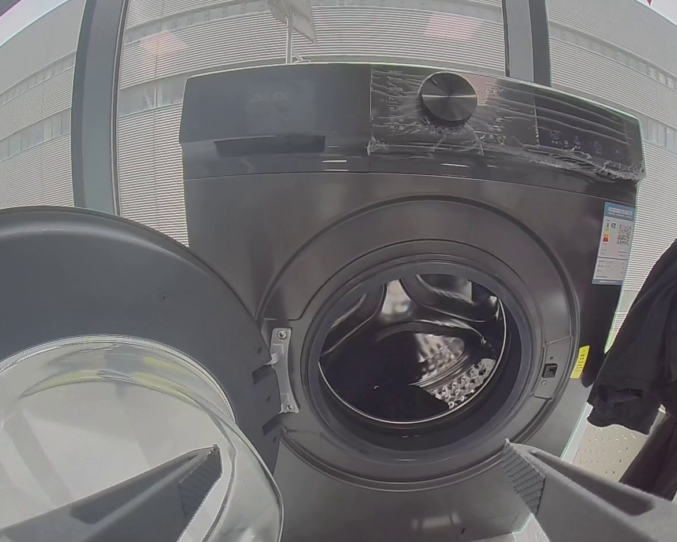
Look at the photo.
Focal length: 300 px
Question: Which is the far one, the spot at [407, 128] or the spot at [139, 283]?
Answer: spot at [407, 128]

Question: How far off is the spot at [509, 190] from whoever took this picture? Measure in mm. Just the number.
Answer: 307

Question: Depth to the spot at [524, 111], please. Measure in mm. Just the number.
Answer: 285

Question: How distant is the spot at [524, 111] from the spot at [343, 236]? Measure in mm. Just the number.
Answer: 254

Question: is the camera less than 700 millimetres away from the spot at [618, 415]
Reply YES or NO.
Answer: YES

